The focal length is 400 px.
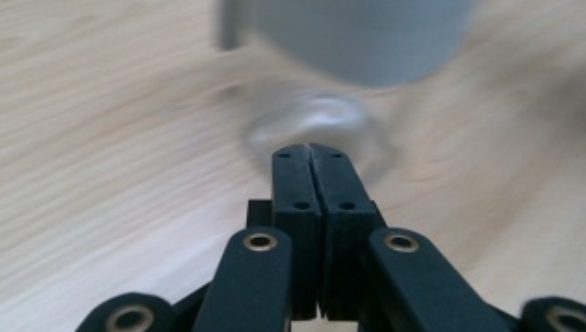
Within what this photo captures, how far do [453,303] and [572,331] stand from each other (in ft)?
0.05

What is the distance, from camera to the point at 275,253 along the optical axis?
0.234ft

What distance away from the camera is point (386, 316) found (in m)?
0.07

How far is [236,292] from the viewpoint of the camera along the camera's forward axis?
0.200ft

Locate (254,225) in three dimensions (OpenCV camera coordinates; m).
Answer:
(-0.009, 0.014, 0.093)

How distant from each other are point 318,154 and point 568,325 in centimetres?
7.3

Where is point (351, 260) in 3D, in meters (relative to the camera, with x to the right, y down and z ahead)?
(0.012, 0.020, 0.085)

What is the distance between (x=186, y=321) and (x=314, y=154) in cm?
6.8

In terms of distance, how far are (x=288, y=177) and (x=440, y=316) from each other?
0.05 metres

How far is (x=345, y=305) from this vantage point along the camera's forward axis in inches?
3.40

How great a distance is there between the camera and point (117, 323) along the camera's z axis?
5.7 centimetres

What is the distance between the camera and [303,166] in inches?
4.40

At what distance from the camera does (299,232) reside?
0.08m

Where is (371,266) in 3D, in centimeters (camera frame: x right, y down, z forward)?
(1.4, 1.8, 7.2)

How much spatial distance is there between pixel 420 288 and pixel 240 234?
3.3 cm

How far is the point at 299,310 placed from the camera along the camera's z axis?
8.6cm

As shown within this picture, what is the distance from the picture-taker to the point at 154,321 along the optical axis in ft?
0.19
